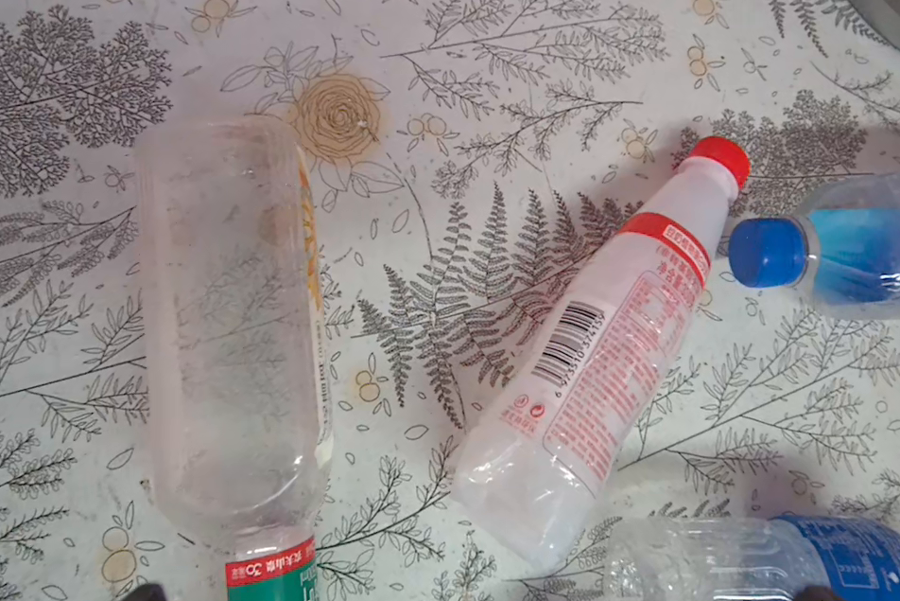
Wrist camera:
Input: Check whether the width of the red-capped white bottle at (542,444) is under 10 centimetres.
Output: yes
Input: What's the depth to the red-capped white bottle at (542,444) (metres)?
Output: 0.232 metres
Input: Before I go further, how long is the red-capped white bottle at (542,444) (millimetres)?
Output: 197 millimetres
